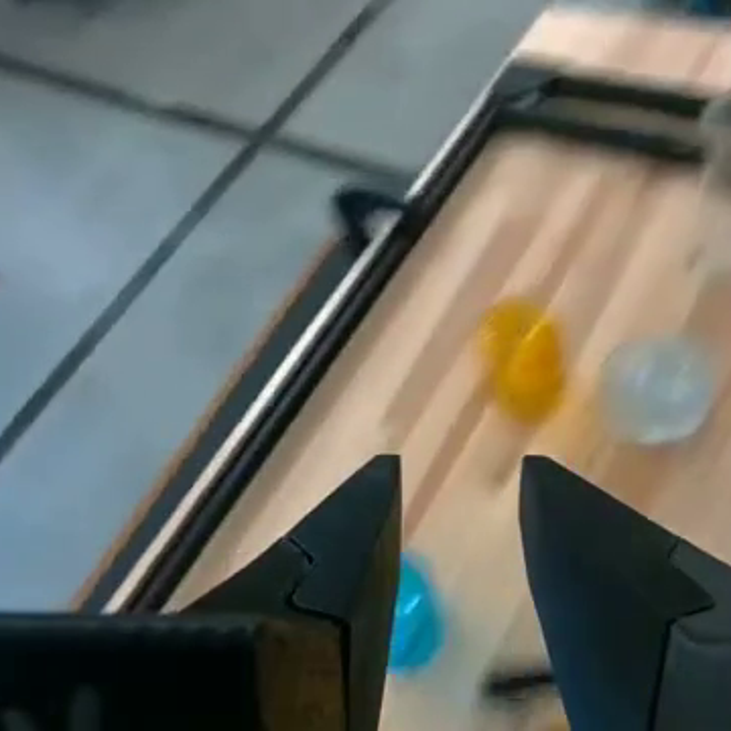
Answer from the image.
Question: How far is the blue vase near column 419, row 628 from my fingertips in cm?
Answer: about 28.5 cm

